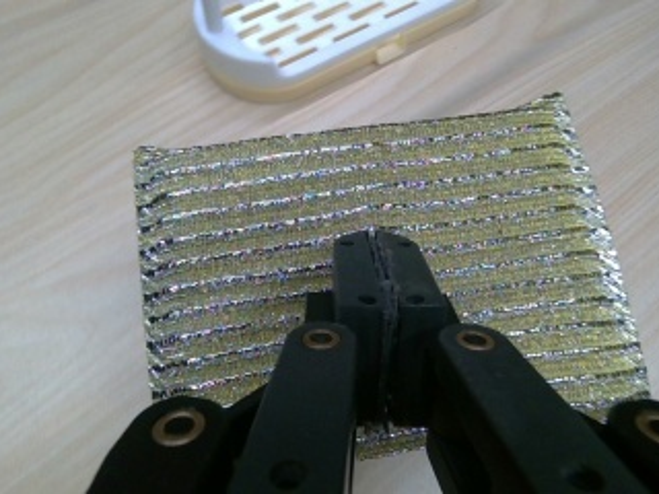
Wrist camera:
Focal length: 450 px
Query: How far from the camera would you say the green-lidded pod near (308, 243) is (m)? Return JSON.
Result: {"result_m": null}
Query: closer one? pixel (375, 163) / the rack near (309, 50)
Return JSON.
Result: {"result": "pixel (375, 163)"}
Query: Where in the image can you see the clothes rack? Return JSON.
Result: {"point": null}
